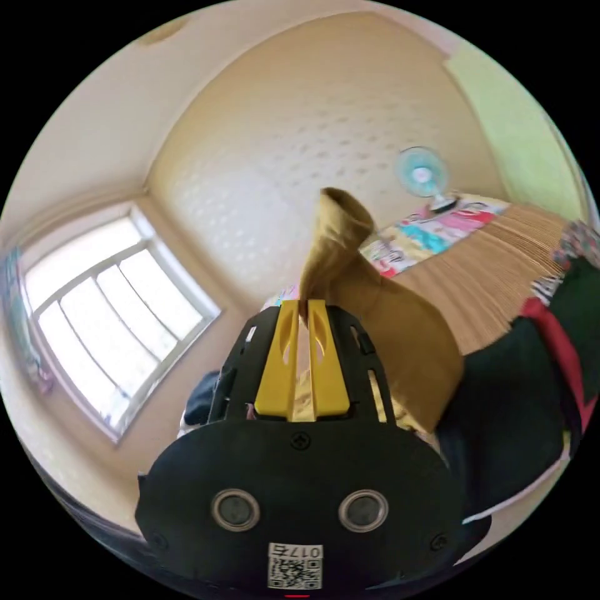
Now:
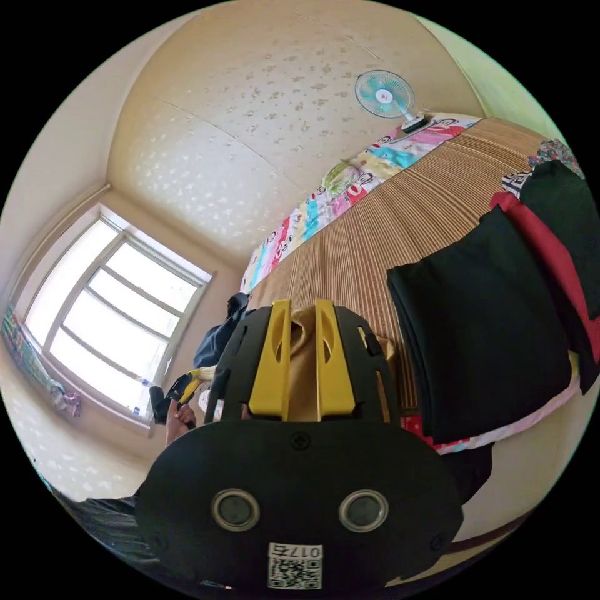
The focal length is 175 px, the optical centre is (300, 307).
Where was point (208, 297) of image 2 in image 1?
[211, 331]
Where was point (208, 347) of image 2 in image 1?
[206, 394]
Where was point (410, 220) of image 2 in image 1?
[441, 313]
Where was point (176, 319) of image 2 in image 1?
[173, 343]
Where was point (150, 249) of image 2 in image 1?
[167, 266]
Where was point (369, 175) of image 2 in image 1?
[399, 254]
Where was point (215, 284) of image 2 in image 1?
[221, 321]
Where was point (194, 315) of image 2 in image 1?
[193, 346]
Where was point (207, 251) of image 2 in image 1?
[221, 286]
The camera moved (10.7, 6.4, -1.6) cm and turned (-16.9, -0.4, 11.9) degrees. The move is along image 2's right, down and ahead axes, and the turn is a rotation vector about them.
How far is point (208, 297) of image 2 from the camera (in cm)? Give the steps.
Match in image 1: (211, 331)
Lens distortion: too large to triangulate
Estimated depth ≈ 190.6 cm
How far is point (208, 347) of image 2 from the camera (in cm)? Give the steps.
Match in image 1: (206, 394)
Lens distortion: too large to triangulate
Estimated depth ≈ 77.9 cm
